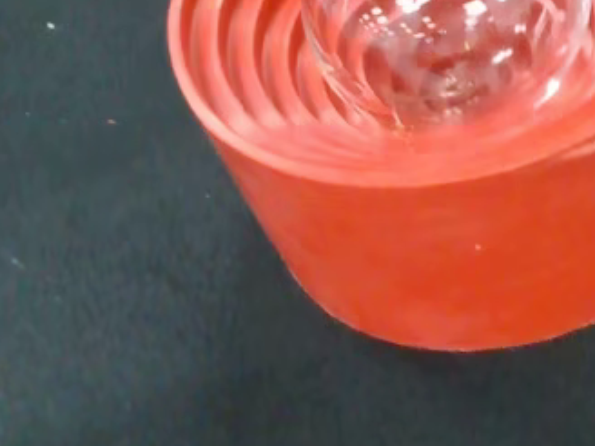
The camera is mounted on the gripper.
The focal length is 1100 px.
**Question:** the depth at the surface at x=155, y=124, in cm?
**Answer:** 25.2 cm

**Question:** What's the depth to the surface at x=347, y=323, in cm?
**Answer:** 20.4 cm

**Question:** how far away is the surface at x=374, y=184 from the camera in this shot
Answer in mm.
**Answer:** 158 mm

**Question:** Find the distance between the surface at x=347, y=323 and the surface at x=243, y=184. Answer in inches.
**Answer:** 1.4 in

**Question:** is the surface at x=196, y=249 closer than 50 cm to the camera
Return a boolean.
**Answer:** true

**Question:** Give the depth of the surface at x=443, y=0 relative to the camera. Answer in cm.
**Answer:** 17.5 cm

